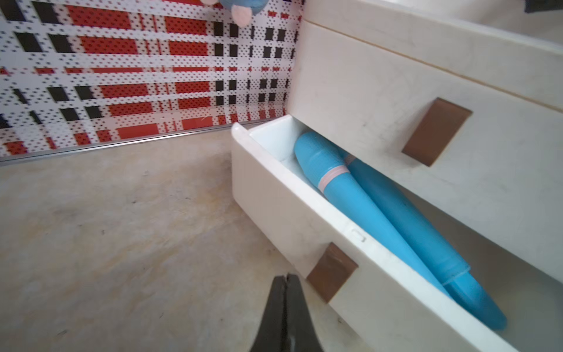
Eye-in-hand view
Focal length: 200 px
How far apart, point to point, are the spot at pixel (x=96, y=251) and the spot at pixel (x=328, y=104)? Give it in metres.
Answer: about 0.294 metres
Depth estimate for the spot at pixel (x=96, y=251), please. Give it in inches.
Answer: about 8.9 inches
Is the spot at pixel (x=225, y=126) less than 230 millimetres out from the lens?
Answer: no
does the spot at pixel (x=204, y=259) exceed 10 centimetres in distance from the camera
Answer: yes
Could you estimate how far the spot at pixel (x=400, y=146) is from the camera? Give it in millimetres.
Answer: about 146 millimetres
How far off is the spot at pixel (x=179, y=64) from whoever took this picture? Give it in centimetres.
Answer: about 37.7 centimetres
